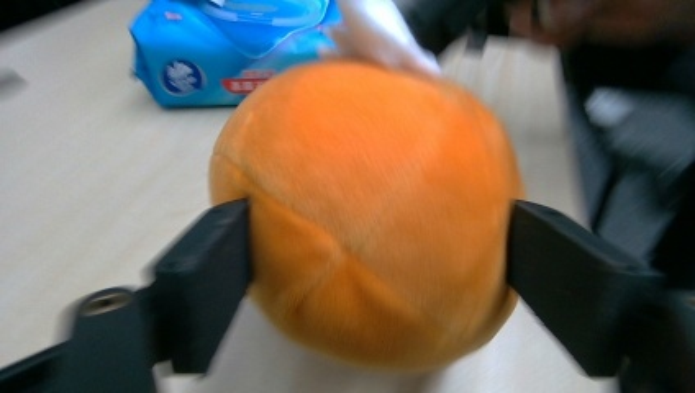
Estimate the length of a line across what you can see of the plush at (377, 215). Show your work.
Actual size: about 6.3 cm
Endpoints: (249, 210), (506, 221)
Size in pixels = sqrt((506 - 249)^2 + (221 - 210)^2) = 257 px
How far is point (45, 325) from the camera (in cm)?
17.9
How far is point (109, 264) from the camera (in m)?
0.203
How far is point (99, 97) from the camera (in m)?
0.321
